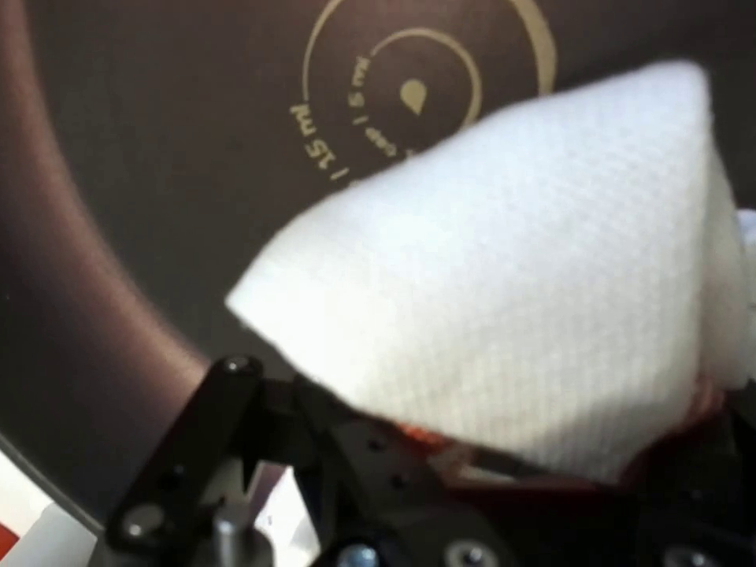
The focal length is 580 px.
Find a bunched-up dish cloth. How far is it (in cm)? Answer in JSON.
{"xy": [516, 276], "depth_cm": 10.9}
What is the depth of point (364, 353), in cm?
11.6
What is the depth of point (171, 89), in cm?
18.9
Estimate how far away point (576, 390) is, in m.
0.108
